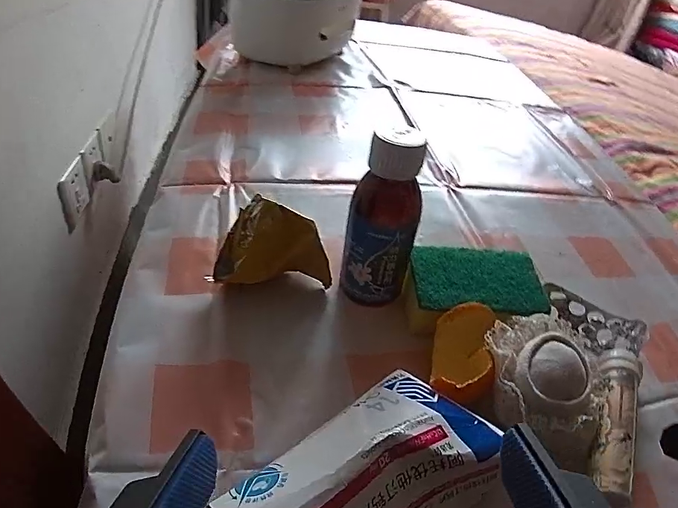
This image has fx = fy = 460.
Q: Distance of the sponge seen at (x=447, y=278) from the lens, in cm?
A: 28.0 cm
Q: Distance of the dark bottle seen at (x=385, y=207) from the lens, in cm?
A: 24.5 cm
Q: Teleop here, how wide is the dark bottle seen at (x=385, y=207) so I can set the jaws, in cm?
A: 4.0 cm
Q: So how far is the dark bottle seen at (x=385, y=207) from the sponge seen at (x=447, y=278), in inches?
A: 2.6 in
